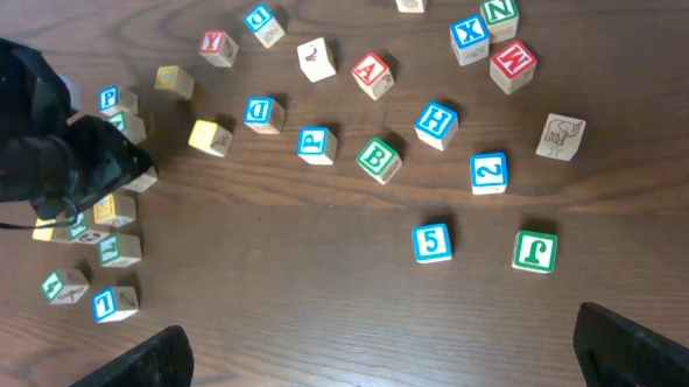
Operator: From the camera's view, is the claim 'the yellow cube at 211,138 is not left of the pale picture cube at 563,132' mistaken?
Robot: yes
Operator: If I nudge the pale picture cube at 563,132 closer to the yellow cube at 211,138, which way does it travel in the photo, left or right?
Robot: left
